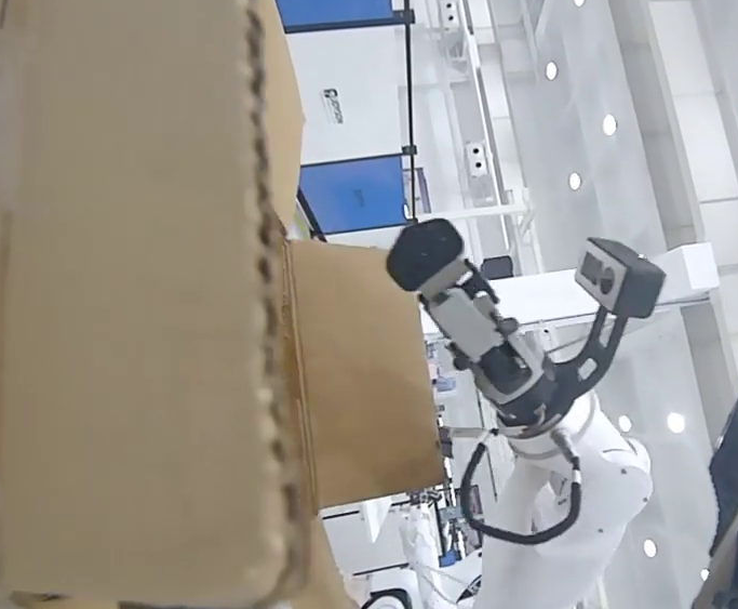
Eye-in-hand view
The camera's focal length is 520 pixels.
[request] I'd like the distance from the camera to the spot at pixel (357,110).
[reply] about 3.7 metres
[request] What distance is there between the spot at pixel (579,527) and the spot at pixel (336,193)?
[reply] about 4.5 metres
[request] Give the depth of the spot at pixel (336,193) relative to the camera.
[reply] about 4.7 metres
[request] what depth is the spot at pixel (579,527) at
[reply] about 0.4 metres
